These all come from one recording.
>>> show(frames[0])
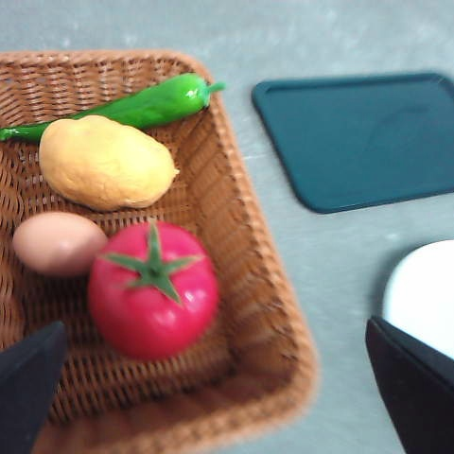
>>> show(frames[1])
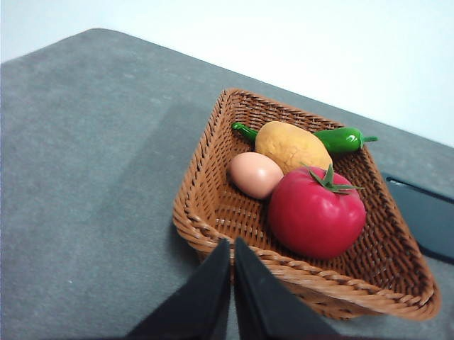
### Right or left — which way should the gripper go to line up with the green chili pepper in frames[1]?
right

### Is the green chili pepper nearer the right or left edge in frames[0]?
left

